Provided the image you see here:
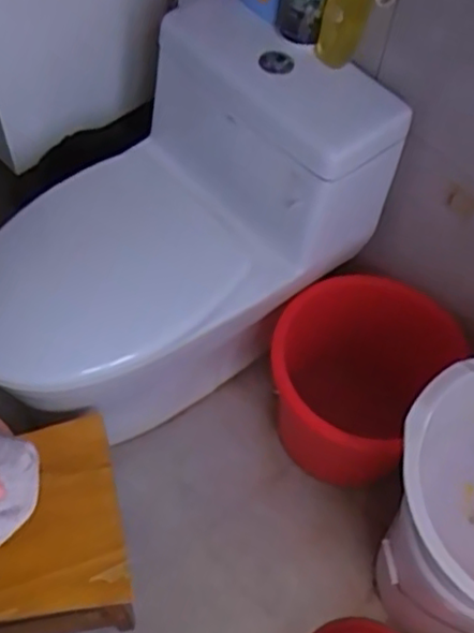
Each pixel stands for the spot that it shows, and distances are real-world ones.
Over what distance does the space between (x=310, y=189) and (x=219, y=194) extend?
189 millimetres

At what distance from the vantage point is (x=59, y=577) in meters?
1.057

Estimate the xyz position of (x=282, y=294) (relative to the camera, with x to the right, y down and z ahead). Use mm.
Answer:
(82, -39, 1314)

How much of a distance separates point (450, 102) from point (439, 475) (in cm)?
57.4

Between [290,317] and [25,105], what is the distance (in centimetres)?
68.2

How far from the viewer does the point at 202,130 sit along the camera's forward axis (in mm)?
1270

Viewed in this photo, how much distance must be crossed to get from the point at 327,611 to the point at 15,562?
0.609 meters

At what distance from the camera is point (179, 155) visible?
4.358 feet

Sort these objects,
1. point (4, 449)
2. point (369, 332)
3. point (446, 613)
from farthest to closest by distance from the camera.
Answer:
point (369, 332) > point (446, 613) > point (4, 449)

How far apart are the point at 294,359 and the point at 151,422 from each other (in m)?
0.317

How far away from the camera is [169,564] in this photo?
4.542 feet

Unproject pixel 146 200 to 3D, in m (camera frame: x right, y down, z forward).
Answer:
(-0.164, -0.209, 1.321)

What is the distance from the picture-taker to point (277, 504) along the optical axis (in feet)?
4.794

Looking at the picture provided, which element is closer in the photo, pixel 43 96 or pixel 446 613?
pixel 446 613

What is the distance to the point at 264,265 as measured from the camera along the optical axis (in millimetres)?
1274

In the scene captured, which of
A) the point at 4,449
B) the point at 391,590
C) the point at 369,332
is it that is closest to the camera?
the point at 4,449

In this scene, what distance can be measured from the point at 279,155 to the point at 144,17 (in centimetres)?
52.9

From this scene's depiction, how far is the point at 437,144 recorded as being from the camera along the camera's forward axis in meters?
1.186

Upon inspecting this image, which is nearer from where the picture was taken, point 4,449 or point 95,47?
point 4,449

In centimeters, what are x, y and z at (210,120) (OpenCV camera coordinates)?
(-4.4, -32.8, 124.0)

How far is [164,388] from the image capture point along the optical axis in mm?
1394

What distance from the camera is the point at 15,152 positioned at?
1.508 meters

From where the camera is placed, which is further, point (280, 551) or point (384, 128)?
point (280, 551)
